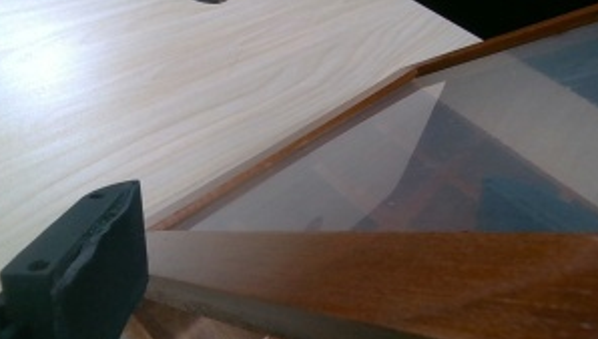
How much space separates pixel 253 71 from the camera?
0.383 metres

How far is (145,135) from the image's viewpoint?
0.297 m

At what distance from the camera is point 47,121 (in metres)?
0.282

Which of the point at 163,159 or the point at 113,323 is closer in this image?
the point at 113,323

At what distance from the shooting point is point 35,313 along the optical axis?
6.3 centimetres

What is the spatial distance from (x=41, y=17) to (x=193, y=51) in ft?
0.430

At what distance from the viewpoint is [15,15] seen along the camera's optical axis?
1.142ft

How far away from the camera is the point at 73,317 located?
6.5 centimetres

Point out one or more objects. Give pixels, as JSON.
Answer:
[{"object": "glass lid", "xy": [486, 137]}]

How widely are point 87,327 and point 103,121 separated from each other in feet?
0.840

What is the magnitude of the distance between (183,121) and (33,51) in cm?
13.4

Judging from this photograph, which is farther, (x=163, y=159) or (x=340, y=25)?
(x=340, y=25)

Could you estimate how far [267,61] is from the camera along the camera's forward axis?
0.398 meters

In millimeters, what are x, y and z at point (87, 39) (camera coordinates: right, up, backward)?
(-177, 109, -352)

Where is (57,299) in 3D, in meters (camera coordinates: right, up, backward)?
(-0.037, -0.020, -0.063)

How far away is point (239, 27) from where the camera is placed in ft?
1.399

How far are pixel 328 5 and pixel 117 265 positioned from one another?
482mm
